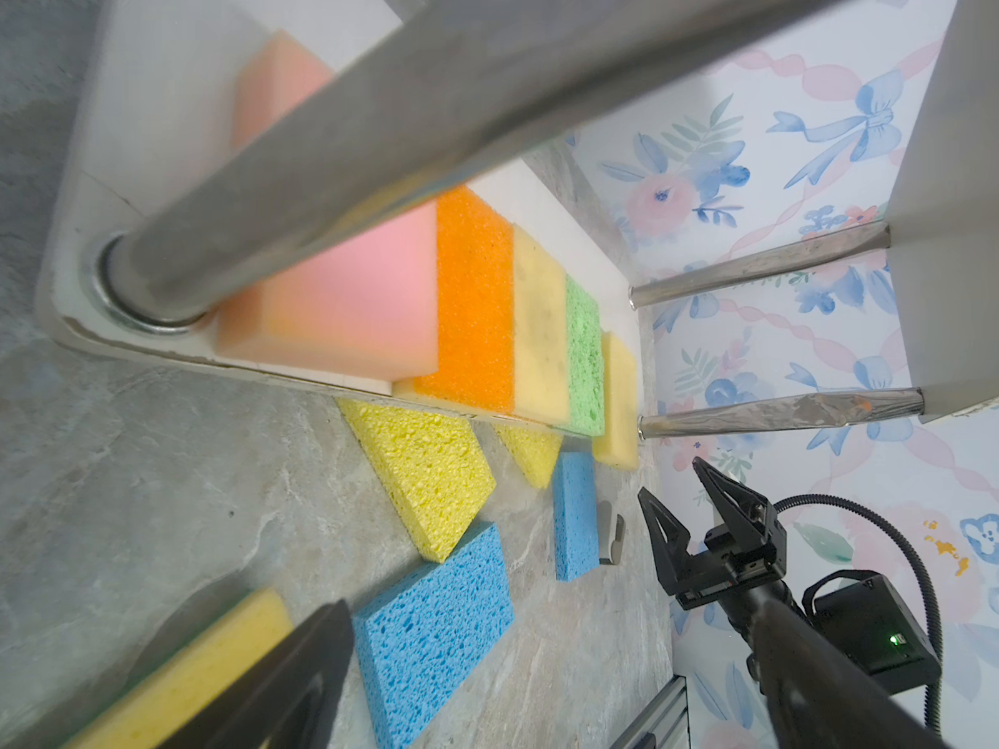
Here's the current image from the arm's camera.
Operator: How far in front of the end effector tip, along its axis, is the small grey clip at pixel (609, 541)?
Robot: The gripper's remaining advance to be level with the small grey clip at pixel (609, 541) is 29.3cm.
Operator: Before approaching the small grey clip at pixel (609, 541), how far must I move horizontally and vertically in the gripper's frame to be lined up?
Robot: Aligning the claw with the small grey clip at pixel (609, 541) in the gripper's frame takes 6.6cm to the right and 28.7cm down.
